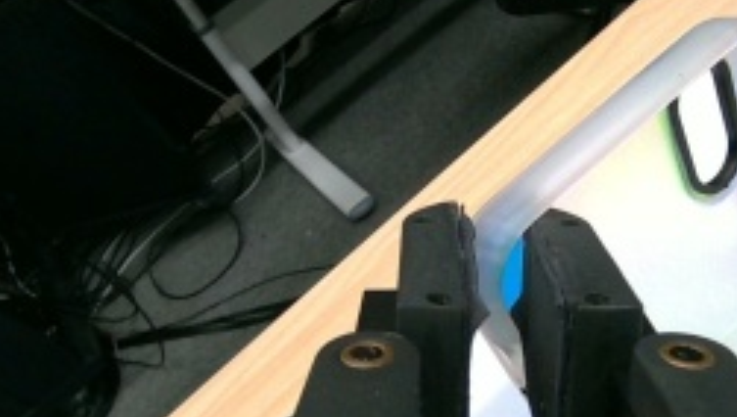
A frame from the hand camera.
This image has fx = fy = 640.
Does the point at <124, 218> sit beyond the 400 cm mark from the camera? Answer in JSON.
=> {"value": false}
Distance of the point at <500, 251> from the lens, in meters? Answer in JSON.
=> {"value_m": 0.111}
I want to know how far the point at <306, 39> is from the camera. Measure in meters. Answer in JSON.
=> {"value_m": 2.032}
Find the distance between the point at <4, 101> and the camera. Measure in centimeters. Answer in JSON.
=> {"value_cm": 141.9}
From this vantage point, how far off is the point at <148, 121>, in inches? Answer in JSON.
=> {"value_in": 57.2}
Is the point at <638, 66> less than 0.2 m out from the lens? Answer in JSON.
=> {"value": false}
